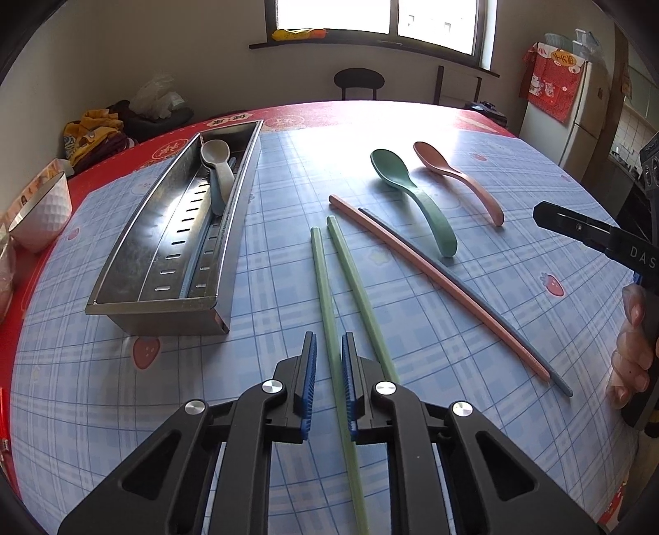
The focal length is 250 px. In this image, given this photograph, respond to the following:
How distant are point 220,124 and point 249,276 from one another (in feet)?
1.388

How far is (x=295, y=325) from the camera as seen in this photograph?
0.143 metres

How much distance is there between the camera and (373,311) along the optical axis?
14.9cm

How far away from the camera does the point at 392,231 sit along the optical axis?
18.7 cm

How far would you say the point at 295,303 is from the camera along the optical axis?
15.2 centimetres

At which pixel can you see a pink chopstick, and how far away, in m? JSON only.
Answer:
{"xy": [439, 277], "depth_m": 0.158}

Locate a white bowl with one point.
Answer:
(41, 210)

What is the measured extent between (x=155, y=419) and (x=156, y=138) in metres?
0.580

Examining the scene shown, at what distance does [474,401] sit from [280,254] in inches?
6.22

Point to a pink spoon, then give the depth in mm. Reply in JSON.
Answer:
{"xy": [457, 177], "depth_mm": 231}

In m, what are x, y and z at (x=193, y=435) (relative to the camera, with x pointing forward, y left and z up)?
(0.053, 0.037, -0.045)

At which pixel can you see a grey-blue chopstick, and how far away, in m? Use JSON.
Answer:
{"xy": [494, 314], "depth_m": 0.139}

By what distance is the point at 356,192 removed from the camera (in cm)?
23.0

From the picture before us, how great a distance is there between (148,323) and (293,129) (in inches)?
14.08

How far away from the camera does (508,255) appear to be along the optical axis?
18.0 cm

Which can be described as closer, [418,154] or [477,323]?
[477,323]

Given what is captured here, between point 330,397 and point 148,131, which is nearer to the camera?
point 330,397

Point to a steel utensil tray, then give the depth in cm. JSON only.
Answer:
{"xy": [136, 255], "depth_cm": 15.3}

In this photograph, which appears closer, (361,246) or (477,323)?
(477,323)

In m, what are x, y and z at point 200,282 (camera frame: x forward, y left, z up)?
(0.162, 0.089, -0.006)

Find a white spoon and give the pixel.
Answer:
(218, 161)

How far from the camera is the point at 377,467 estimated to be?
3.64 inches

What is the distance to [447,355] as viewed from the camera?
0.422 feet
